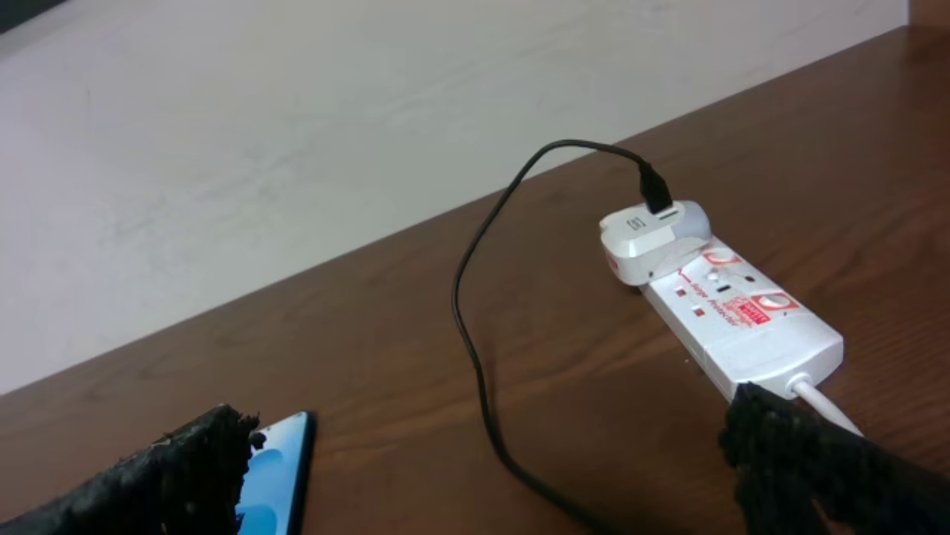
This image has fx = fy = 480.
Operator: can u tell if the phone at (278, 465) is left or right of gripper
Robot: left
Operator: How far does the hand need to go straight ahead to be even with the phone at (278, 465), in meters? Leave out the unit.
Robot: 0.177
